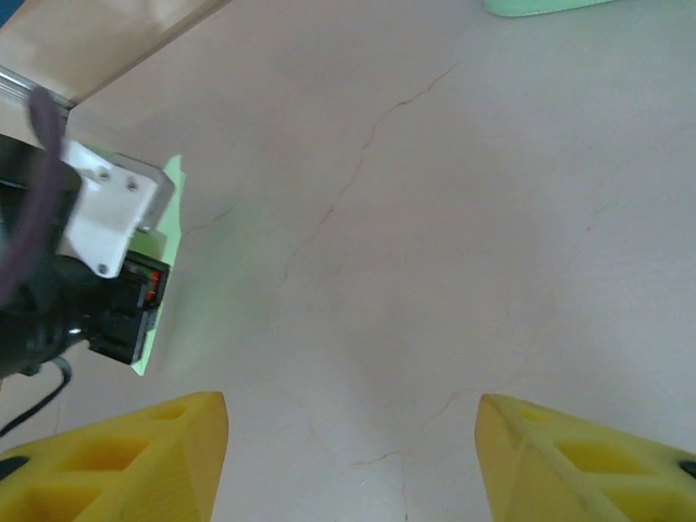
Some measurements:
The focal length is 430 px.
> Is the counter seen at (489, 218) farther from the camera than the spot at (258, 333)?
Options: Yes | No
No
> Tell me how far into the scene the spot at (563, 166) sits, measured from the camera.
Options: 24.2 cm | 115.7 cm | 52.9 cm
24.2 cm
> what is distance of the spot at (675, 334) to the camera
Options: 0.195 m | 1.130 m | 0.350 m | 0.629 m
0.195 m
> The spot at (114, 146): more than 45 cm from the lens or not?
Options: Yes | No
Yes
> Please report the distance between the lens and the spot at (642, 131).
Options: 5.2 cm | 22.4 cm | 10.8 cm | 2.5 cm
22.4 cm
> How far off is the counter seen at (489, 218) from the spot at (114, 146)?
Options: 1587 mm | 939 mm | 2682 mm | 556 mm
556 mm
